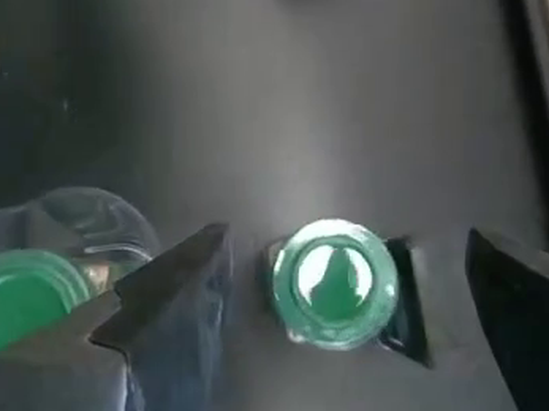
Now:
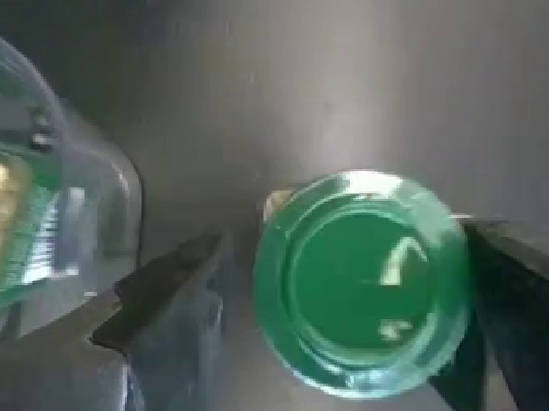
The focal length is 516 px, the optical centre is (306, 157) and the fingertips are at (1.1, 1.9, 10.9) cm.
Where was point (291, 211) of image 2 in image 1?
[285, 255]
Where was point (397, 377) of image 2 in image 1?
[362, 331]
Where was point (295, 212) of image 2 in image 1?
[288, 256]
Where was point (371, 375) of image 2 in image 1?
[347, 332]
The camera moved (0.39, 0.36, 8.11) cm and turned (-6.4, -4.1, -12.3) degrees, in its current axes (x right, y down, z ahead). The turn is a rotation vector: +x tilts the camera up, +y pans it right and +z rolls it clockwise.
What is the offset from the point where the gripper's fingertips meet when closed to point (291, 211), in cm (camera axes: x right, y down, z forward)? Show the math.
In image 1: (285, 255)
Lens distortion: small
With the camera's turn undone = (285, 255) rotated by (6.4, 4.1, 12.3) degrees = (308, 194)
Parallax in x = 308 - 291 = 17 px
Pixels from centre = 308 - 306 = 2 px
Depth = (focal length * move right - pixels from centre * move ahead) / parallax = (516 * 0.39 - 2 * 8.11) / 17 = (201.24 - 16.22) / 17 = 185.02 / 17 = 10.9 cm
Right of the camera = (x - centre x) * depth / focal length = (291 - 306) * 10.9 / 516 = -0.3 cm
Down from the camera = (y - centre y) * depth / focal length = (211 - 157) * 10.9 / 516 = 1.1 cm
Offset = (right, down, depth) - fingertips = (-0.3, 1.1, 10.9) - (1.1, 1.9, 10.9) = (-1.4, -0.8, 0.0) cm
Between the fingers? yes
